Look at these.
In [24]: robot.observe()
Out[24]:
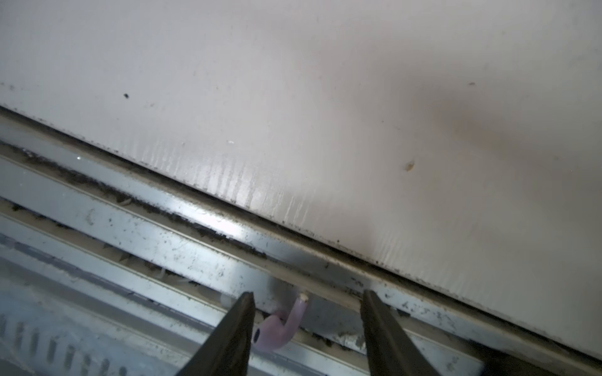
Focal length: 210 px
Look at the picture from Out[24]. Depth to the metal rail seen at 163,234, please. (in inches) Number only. 4.4
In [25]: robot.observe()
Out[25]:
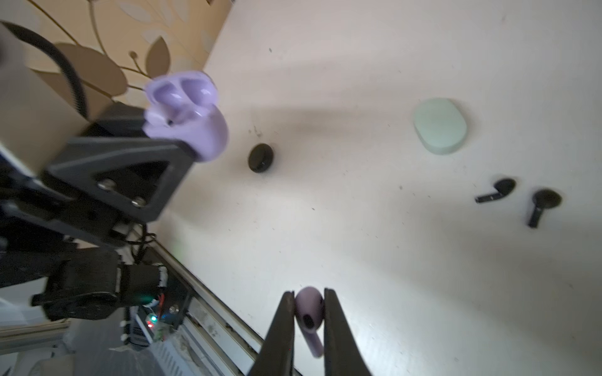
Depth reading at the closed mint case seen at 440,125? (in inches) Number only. 8.6
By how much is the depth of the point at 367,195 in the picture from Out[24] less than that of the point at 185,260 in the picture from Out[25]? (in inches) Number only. 11.4
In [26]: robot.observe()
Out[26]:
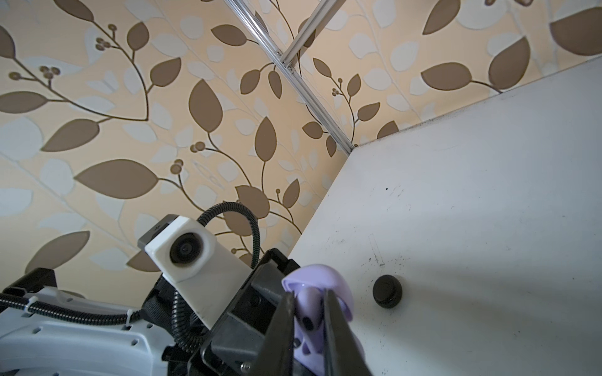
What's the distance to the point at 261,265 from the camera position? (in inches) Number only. 7.1
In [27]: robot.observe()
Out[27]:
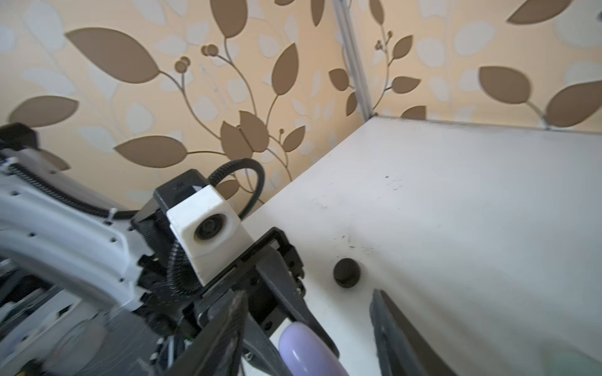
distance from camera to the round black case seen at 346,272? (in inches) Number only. 14.5
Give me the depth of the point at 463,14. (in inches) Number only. 18.3
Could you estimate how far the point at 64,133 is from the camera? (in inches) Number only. 18.4
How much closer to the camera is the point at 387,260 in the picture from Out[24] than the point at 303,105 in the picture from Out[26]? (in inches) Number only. 29.5
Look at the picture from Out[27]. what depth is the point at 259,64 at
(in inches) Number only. 24.7
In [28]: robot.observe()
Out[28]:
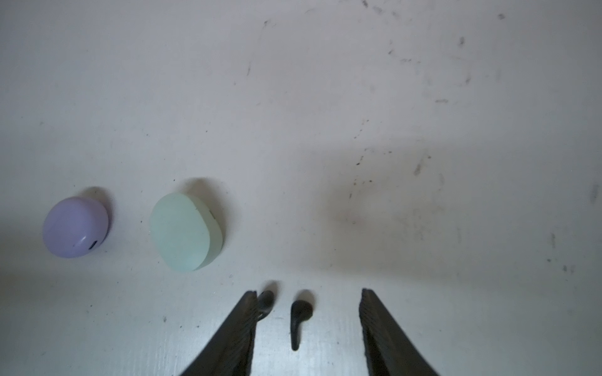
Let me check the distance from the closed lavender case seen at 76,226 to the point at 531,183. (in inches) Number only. 14.1
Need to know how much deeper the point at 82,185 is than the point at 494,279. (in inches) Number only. 2.3
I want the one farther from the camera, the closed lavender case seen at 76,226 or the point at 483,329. closed lavender case seen at 76,226
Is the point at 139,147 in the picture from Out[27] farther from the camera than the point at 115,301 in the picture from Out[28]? yes
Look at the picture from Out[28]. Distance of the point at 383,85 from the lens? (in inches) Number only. 7.2
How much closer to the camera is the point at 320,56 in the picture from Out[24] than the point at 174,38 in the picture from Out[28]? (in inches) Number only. 4.8
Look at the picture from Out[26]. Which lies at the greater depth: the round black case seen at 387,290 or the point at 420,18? point at 420,18
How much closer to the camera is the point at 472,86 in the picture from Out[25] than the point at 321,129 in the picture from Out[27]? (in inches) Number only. 22.1
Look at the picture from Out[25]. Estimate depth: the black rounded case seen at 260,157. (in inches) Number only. 13.8
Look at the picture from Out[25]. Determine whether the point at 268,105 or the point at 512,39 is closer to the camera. point at 512,39
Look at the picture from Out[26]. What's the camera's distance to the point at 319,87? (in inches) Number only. 31.9
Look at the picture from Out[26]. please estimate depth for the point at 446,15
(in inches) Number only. 18.5
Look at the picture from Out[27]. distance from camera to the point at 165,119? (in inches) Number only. 21.6
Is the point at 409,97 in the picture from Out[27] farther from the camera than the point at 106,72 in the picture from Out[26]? yes
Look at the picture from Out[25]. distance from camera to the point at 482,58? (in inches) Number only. 9.5
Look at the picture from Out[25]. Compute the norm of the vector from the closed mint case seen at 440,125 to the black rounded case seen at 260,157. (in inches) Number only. 10.0
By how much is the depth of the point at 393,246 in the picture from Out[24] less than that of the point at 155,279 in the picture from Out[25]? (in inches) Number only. 10.3
